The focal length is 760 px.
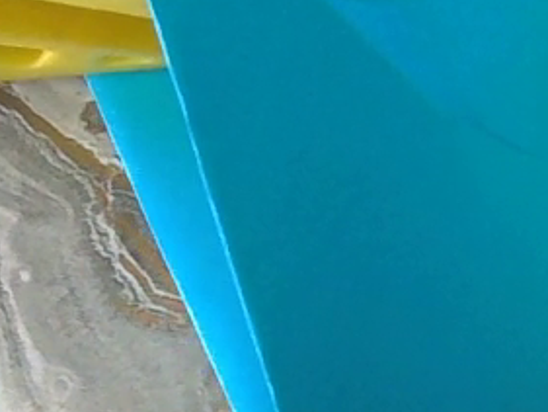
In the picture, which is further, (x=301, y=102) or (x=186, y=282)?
(x=186, y=282)

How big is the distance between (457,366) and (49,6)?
0.06m

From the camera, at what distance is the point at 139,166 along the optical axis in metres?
0.11

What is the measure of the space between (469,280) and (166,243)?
4.4cm

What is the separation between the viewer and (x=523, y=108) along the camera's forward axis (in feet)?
0.28

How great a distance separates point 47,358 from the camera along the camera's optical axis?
11.2cm

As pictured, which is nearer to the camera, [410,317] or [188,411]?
[410,317]

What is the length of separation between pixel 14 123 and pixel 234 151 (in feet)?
0.18

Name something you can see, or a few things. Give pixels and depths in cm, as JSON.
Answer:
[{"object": "folded paper", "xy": [498, 166], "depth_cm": 8.6}]

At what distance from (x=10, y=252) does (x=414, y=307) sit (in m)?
0.06

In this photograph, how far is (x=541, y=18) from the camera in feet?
0.28

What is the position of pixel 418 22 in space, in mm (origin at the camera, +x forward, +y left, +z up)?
(84, -16, 20)

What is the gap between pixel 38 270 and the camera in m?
0.12

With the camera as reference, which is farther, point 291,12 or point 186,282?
point 186,282

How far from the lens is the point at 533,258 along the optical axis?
0.09 m

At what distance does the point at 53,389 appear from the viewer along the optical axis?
0.11 metres

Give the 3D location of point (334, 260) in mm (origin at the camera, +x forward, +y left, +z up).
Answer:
(83, -7, -6)

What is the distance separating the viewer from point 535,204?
0.09 metres
